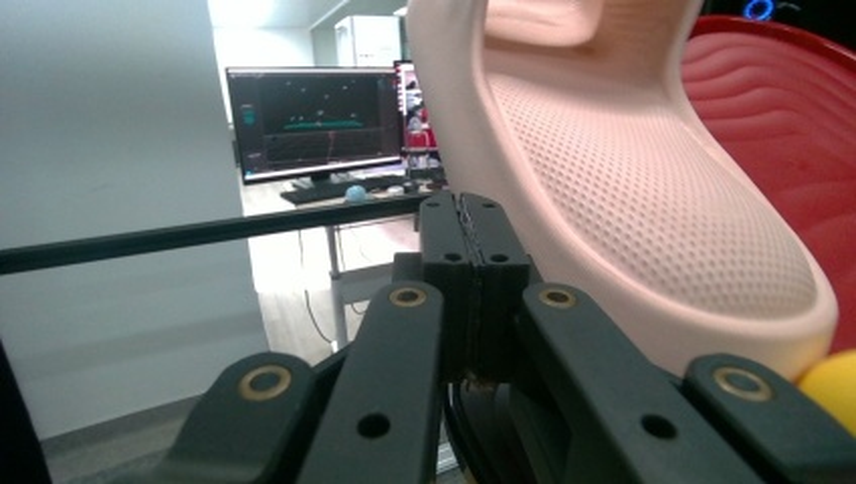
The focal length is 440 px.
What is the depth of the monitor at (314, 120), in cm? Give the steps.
Real span ≈ 59.3 cm
Edge pixels: (235, 126), (399, 115)
Span in pixels = sqrt((399 - 235)^2 + (126 - 115)^2) = 164 px
Distance from the camera = focal length * real span / span in pixels = 440 * 59.3 / 164 = 159.1 cm
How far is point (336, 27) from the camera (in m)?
4.152
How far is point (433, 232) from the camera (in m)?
0.096
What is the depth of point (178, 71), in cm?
125.2
